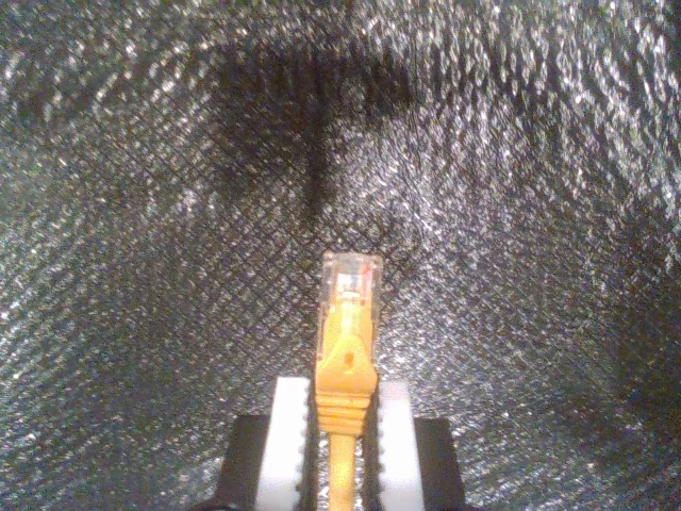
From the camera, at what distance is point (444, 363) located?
0.351 metres

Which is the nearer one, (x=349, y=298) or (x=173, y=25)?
(x=349, y=298)

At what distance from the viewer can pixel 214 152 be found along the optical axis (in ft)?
1.109

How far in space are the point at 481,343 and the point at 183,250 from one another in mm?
167

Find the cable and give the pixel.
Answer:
[346,350]

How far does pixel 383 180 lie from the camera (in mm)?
344

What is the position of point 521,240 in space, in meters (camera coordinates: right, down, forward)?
(0.094, -0.007, 0.350)

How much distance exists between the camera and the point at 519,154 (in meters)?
0.347

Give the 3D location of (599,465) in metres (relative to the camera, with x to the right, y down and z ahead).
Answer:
(0.136, 0.115, 0.355)

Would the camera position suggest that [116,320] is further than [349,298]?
Yes

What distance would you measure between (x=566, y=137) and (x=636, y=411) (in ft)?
0.504

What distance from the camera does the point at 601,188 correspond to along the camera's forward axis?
35.1cm

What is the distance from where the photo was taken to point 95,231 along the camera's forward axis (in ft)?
1.112

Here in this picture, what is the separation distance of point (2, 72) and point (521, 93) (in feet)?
0.880

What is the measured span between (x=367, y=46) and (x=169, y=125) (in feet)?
0.362

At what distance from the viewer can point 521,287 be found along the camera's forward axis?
352 millimetres

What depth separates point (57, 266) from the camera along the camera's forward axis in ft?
1.114
